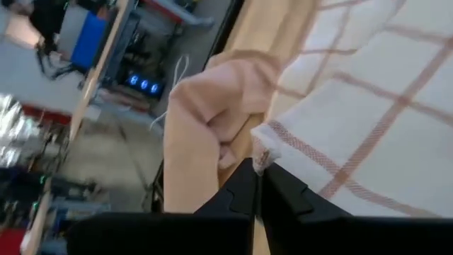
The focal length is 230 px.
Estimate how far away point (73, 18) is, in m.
2.67
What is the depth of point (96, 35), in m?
2.54
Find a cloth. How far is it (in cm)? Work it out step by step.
Pixel: (216, 98)
Opposite edges: (164, 197), (247, 51)
Span in pixels = sqrt((247 - 164)^2 + (197 - 51)^2) = 168 px
Real span ≈ 27.6 cm
Depth = focal length * real span / span in pixels = 230 * 27.6 / 168 = 37.8 cm
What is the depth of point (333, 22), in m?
0.29
